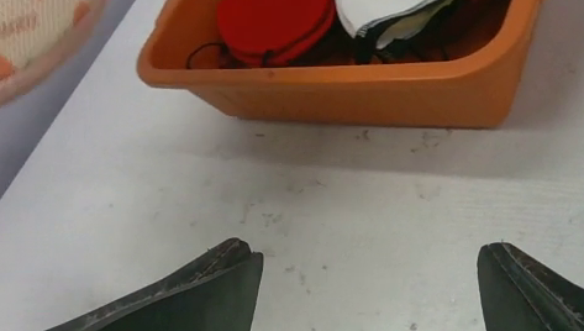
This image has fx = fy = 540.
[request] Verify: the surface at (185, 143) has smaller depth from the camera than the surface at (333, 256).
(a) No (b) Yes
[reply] (a) No
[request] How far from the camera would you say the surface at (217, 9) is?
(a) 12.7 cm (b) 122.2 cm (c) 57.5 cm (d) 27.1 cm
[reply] (c) 57.5 cm
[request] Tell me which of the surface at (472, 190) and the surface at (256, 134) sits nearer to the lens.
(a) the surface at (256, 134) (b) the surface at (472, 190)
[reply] (b) the surface at (472, 190)
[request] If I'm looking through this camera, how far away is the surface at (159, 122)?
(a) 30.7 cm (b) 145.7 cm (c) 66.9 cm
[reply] (c) 66.9 cm
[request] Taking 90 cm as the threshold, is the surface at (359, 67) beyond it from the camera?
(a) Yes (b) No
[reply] (b) No
